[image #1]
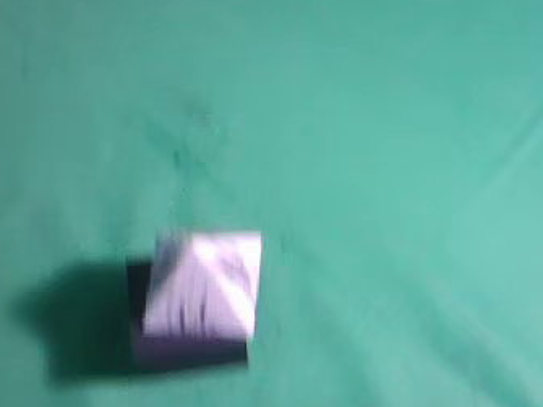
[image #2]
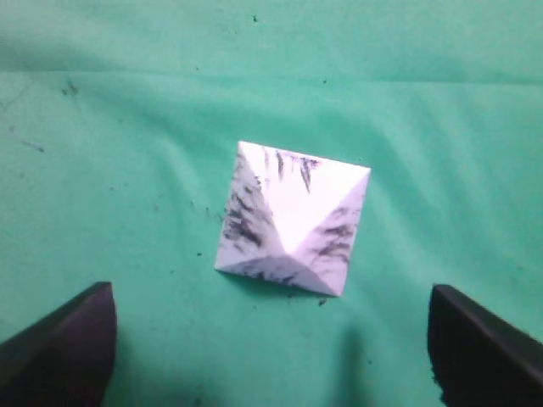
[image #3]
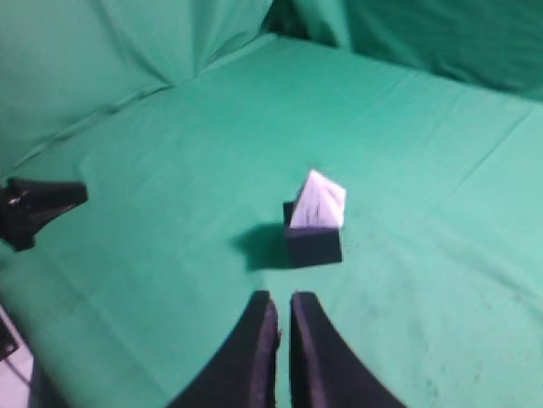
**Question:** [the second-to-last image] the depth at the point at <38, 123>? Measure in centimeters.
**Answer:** 19.3 cm.

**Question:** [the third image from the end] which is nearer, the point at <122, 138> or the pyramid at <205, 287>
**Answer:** The pyramid at <205, 287>.

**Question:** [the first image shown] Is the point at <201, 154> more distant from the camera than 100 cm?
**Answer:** No.

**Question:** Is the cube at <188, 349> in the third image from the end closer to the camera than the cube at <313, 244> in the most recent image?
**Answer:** Yes.

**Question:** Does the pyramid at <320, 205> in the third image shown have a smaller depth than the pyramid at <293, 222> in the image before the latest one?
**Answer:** No.

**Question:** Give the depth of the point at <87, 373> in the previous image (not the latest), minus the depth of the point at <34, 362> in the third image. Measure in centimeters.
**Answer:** -44.7 cm.

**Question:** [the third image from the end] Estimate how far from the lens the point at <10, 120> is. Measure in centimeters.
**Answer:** 56.5 cm.

